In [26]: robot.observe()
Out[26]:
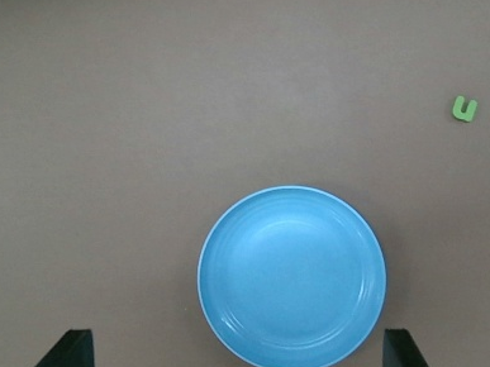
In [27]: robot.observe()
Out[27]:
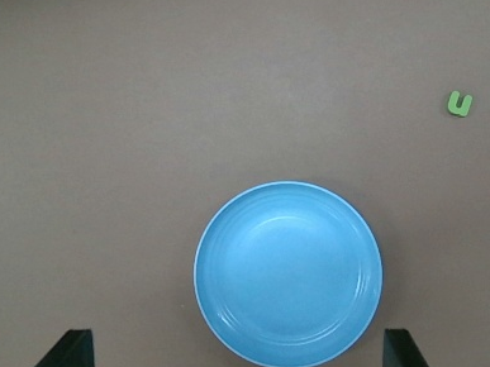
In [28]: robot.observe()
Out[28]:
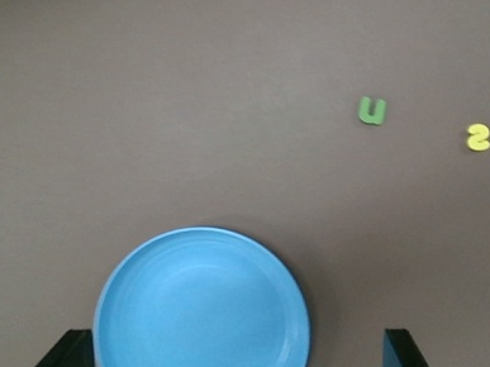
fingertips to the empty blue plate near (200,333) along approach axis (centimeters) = 29.1
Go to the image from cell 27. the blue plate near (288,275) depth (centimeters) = 53.3
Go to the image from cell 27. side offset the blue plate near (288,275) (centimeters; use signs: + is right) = +2.8
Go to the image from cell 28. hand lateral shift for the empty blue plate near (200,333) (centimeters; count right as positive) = -5.7
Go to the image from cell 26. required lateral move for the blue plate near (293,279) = right
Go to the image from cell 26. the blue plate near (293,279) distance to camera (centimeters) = 53.3
